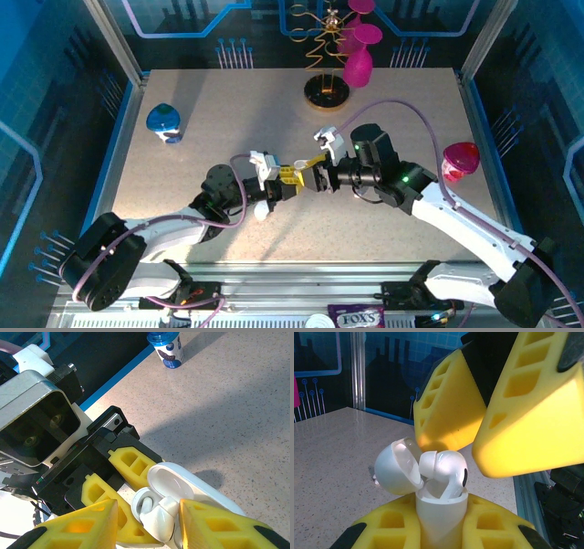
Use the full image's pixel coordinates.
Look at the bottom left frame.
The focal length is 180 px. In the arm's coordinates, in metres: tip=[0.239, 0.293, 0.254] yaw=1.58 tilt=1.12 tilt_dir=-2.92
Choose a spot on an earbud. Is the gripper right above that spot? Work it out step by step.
Earbud: pixel (158, 517)
Going straight down, the gripper lands at: (150, 508)
Gap right in the picture ~ 0.005 m
Gap up in the picture ~ -0.004 m
Picture right, in the arm's axes = (cos(yaw), sin(yaw)) = (cos(1.58), sin(1.58)) = (-0.009, 1.000)
Picture up, in the arm's axes = (-sin(yaw), cos(yaw)) = (-1.000, -0.009)
Move = gap right * picture right + gap up * picture up = 0.005 * (-0.009, 1.000) + (-0.004) * (-1.000, -0.009) = (0.004, 0.005) m
New position = tip + move = (0.239, 0.293) + (0.004, 0.005) = (0.243, 0.298) m
Distance to move = sqrt(0.004**2 + 0.005**2) = 0.006 m
Lined up (within 0.02 m)? 0.006 < 0.02, so yes
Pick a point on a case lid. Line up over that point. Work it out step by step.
Case lid: pixel (174, 483)
Going straight down, the gripper lands at: (150, 508)
Gap right in the picture ~ 0.014 m
Gap up in the picture ~ 0.013 m
Picture right, in the arm's axes = (cos(yaw), sin(yaw)) = (cos(1.58), sin(1.58)) = (-0.009, 1.000)
Picture up, in the arm's axes = (-sin(yaw), cos(yaw)) = (-1.000, -0.009)
Move = gap right * picture right + gap up * picture up = 0.014 * (-0.009, 1.000) + 0.013 * (-1.000, -0.009) = (-0.013, 0.014) m
New position = tip + move = (0.239, 0.293) + (-0.013, 0.014) = (0.226, 0.307) m
Distance to move = sqrt((-0.013)**2 + 0.014**2) = 0.019 m
Already lined up (within 0.02 m)? 0.019 < 0.02, so yes
